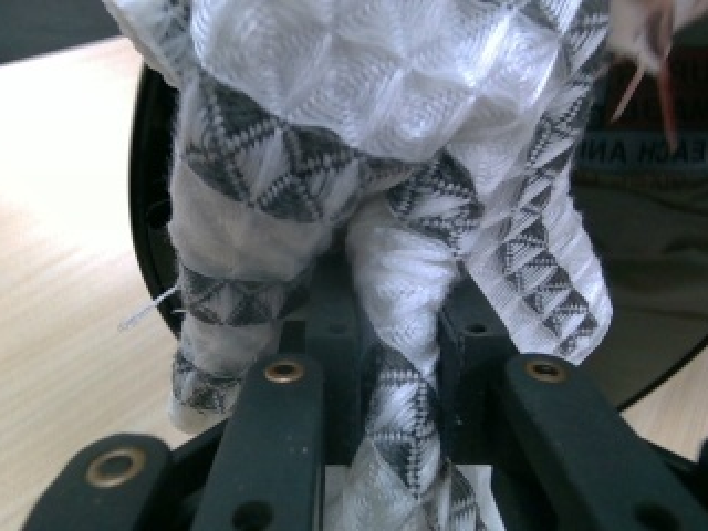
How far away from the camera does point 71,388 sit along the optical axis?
0.632 feet

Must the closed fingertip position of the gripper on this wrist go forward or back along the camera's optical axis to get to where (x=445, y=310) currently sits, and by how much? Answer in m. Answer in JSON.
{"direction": "back", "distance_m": 0.028}

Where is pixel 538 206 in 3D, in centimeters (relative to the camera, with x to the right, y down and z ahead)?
(3.9, -1.2, 10.2)

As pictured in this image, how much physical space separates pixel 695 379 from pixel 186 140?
0.843 feet

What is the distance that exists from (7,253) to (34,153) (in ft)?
0.303

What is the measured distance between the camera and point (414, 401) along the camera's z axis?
0.264ft

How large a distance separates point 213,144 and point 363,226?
30 mm

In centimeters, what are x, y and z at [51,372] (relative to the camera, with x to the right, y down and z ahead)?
(-12.7, 4.5, 19.7)

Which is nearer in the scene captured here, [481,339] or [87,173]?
[481,339]

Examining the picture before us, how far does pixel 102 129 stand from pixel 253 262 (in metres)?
0.298

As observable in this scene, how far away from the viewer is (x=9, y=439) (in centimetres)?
17.6

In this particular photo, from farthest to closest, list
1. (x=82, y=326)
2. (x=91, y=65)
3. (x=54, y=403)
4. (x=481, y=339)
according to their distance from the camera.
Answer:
(x=91, y=65), (x=82, y=326), (x=54, y=403), (x=481, y=339)

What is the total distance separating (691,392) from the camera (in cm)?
22.7

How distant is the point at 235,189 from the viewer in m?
0.077

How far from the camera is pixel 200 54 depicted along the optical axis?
0.224 feet

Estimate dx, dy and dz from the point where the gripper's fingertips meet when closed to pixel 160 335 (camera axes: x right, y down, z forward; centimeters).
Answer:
(-9.4, 2.4, 10.2)

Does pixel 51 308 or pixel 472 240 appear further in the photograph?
pixel 51 308

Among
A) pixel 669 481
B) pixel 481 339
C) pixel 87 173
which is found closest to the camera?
pixel 669 481

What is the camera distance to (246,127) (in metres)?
0.072

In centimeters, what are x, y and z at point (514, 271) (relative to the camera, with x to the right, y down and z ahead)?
(3.6, 0.1, 10.9)

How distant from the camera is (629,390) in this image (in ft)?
0.718

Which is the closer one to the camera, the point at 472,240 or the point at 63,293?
the point at 472,240

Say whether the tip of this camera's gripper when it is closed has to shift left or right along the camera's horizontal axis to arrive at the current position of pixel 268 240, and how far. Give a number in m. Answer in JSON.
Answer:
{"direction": "left", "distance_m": 0.021}

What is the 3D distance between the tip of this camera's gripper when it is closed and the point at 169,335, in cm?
13.9

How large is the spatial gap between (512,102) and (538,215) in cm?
3.2

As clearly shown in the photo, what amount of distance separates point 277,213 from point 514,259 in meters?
0.057

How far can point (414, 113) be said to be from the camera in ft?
0.249
